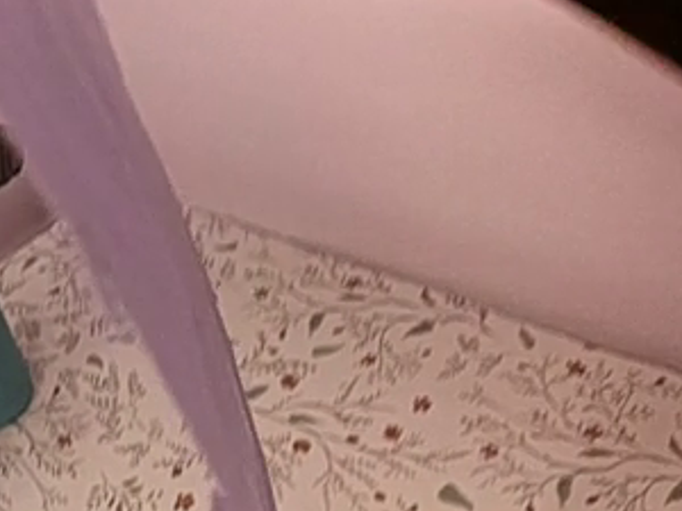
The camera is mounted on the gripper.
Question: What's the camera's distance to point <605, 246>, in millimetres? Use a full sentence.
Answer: Measured from the camera, point <605, 246> is 650 mm away.

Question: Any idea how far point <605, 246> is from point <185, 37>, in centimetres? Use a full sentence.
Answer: The vector from point <605, 246> to point <185, 37> has a length of 45.9 cm.

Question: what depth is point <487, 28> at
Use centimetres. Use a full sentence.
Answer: The z-distance from the camera to point <487, 28> is 59.8 cm.

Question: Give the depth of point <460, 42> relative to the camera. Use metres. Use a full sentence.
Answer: The camera is separated from point <460, 42> by 0.616 m.

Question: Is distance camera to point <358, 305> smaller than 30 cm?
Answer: no

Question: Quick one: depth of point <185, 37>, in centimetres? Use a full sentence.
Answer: The distance from the camera to point <185, 37> is 76.2 cm.

